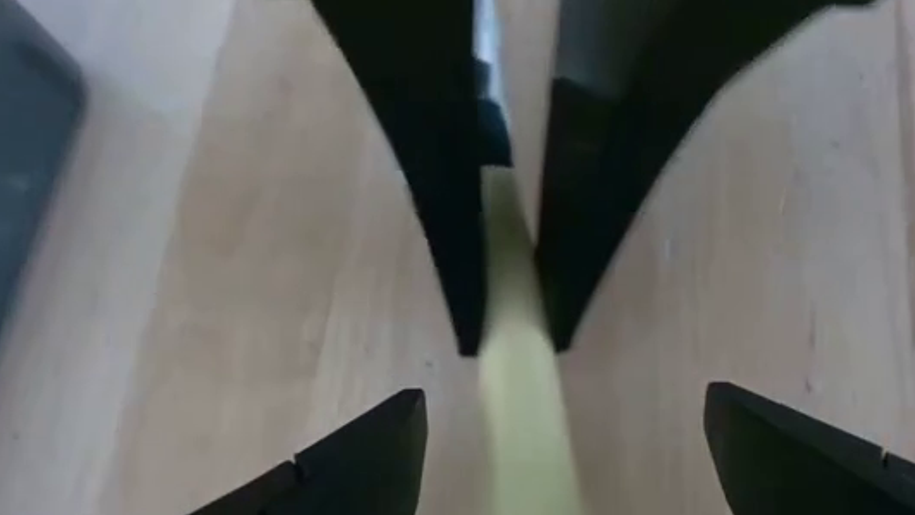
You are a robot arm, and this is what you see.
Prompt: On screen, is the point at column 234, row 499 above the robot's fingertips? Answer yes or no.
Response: no

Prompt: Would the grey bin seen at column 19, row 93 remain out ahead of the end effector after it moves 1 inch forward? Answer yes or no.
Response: yes

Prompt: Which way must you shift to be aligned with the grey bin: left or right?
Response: left

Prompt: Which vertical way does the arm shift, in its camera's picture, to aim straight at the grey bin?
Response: up

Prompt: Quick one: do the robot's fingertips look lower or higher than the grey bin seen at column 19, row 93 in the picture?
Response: lower

